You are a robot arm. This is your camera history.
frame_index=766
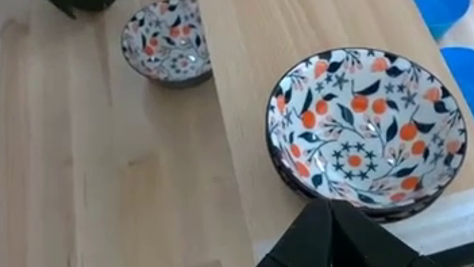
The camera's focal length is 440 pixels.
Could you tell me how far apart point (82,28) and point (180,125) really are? 193 millimeters
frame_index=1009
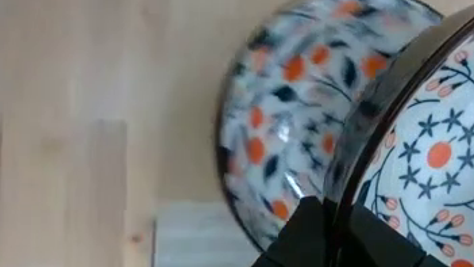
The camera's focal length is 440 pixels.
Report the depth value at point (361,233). 82 millimeters
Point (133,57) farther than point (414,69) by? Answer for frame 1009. 129 millimeters
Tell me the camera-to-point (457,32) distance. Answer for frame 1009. 86 millimeters
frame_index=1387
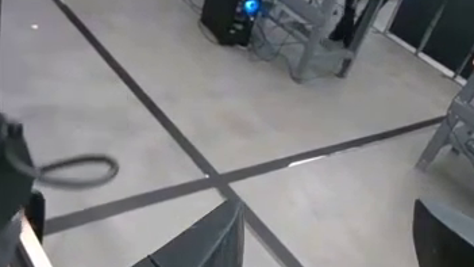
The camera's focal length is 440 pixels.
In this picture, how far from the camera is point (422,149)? 3225 millimeters
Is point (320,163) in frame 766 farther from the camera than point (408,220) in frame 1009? yes
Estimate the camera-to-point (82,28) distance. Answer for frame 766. 590 millimeters
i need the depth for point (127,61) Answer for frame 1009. 217 millimeters
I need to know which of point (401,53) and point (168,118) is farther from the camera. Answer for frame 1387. point (401,53)
